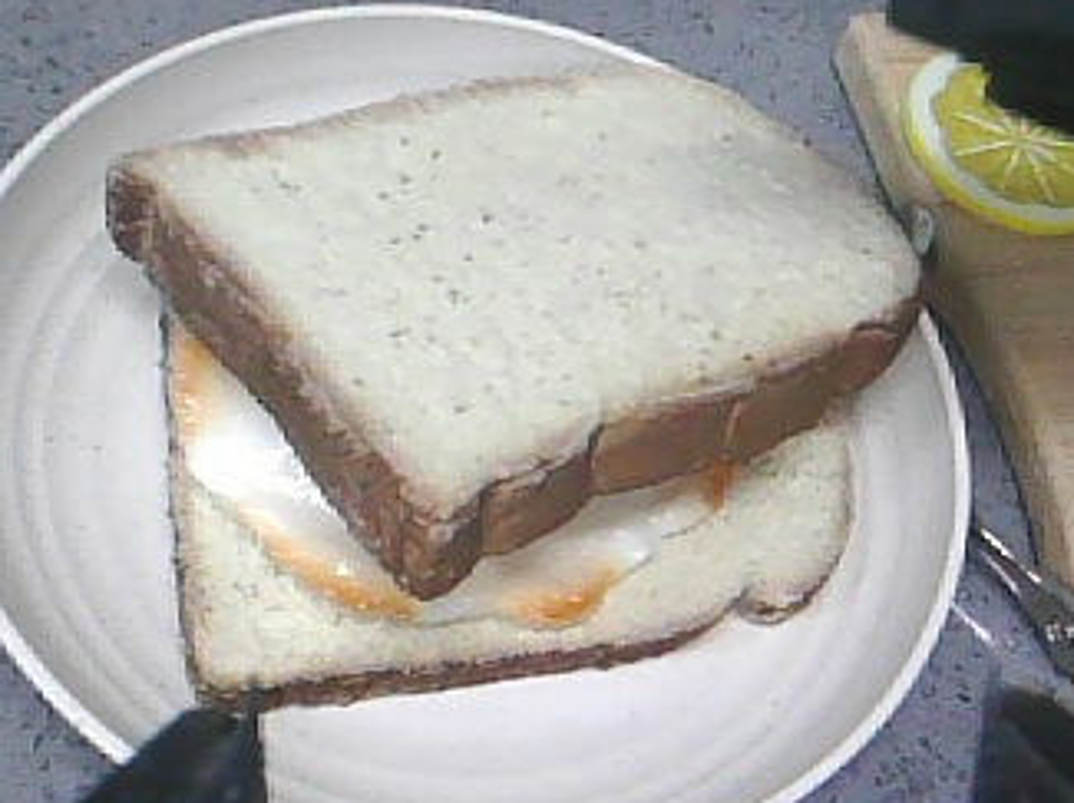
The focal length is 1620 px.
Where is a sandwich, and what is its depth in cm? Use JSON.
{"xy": [537, 335], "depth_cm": 28.3}
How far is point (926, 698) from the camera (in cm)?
32.3
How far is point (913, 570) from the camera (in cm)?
31.7
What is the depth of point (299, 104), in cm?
35.4
